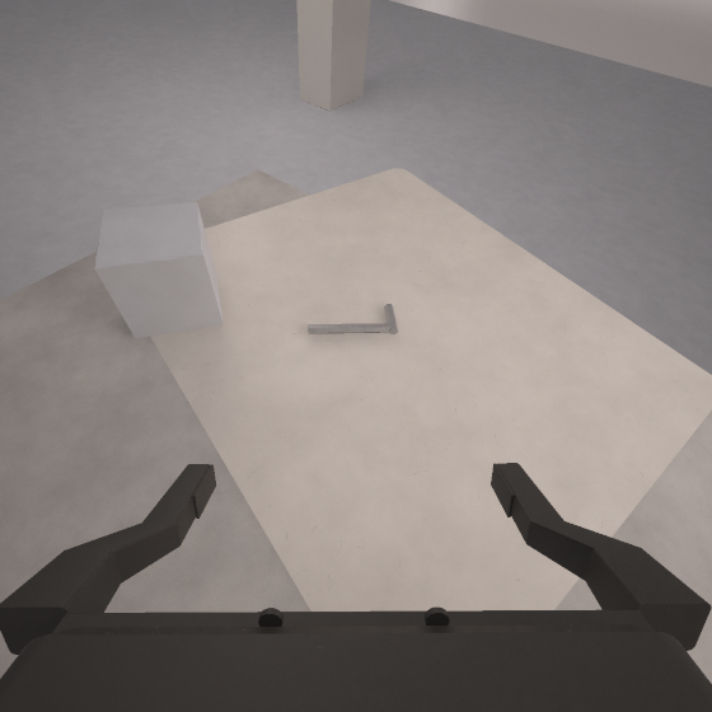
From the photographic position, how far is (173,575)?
247mm

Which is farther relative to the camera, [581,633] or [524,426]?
[524,426]

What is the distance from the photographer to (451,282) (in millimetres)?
441

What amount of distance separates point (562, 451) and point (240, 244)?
1.298ft

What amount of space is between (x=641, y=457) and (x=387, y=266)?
0.306m

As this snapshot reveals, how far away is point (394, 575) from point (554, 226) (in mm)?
1816

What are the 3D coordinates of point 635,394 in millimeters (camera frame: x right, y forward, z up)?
(265, 365, -37)

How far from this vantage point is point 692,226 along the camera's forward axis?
1790 mm

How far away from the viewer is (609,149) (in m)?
2.241

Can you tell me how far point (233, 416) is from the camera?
317 millimetres

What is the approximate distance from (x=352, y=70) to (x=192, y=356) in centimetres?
249.5

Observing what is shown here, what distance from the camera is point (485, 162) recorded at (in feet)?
6.604

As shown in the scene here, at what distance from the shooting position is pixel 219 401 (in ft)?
1.065

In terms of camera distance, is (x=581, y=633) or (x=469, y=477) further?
(x=469, y=477)

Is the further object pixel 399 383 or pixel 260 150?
pixel 260 150

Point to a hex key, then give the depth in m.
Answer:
(359, 328), 0.377 m

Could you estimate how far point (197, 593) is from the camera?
0.242 m

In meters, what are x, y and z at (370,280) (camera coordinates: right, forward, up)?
(0.016, 0.432, 0.085)
